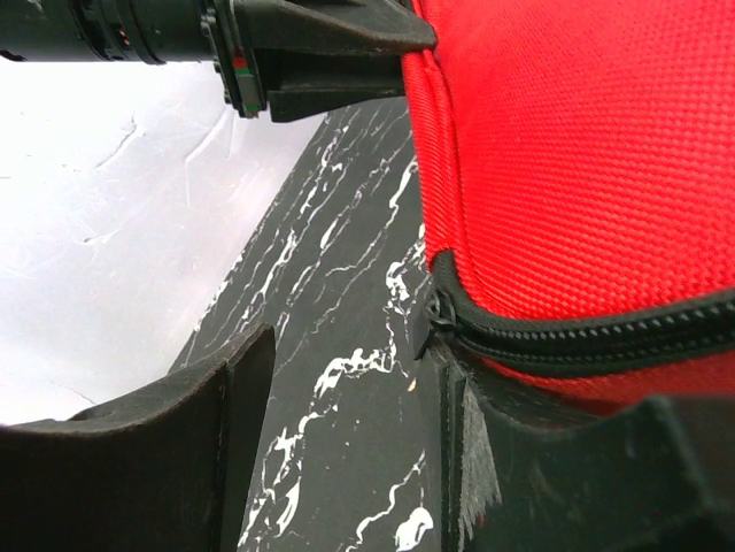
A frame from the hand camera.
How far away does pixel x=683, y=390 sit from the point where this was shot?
7.9 centimetres.

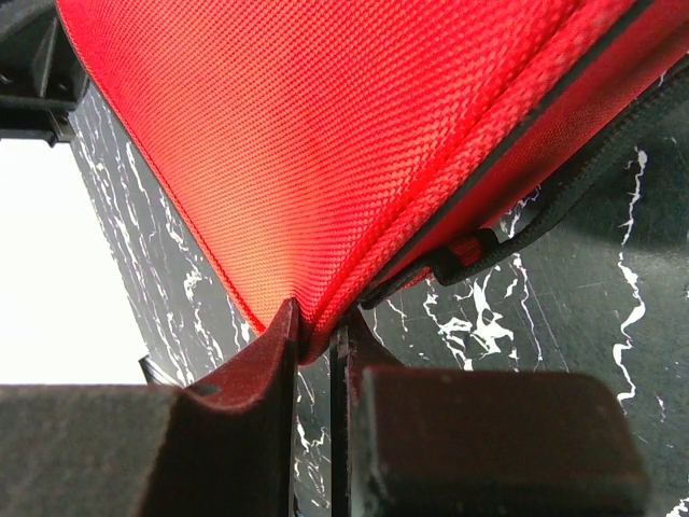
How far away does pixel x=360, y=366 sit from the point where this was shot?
8.6 centimetres.

